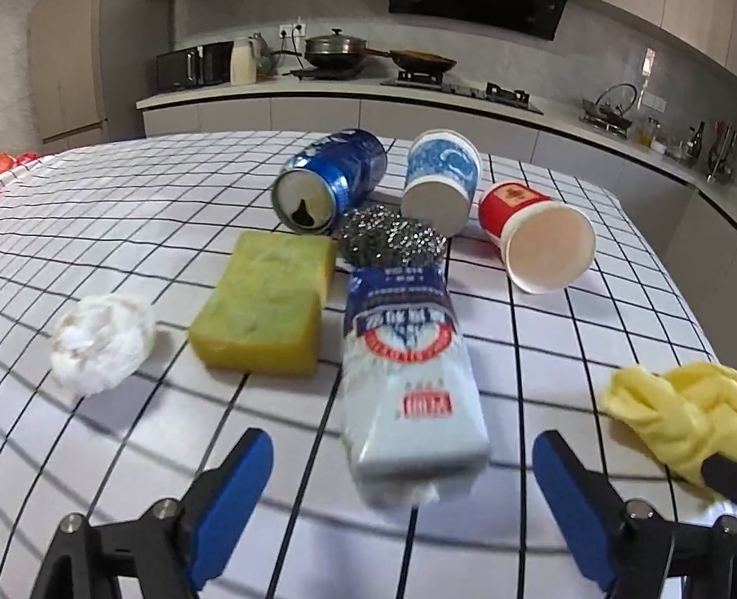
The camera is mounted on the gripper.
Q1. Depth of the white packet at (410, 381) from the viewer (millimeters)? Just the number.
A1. 123

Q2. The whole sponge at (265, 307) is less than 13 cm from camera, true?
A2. no

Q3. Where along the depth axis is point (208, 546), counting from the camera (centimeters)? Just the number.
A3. 6.2

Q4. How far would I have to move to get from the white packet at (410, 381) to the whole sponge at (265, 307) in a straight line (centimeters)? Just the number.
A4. 9.1

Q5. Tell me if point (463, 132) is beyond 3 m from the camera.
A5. no

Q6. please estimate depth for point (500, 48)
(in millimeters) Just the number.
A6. 1535

